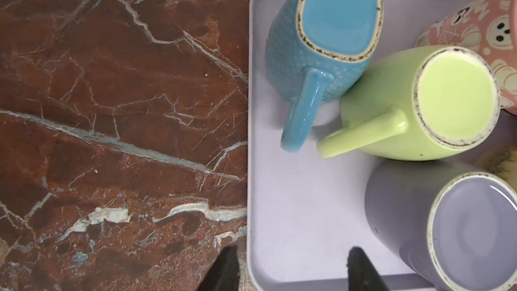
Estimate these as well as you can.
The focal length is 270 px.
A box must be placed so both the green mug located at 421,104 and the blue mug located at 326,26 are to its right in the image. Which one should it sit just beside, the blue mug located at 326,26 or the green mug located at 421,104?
the blue mug
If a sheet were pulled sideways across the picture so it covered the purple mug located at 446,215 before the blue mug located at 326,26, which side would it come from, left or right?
right
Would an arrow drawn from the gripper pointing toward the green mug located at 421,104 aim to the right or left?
right
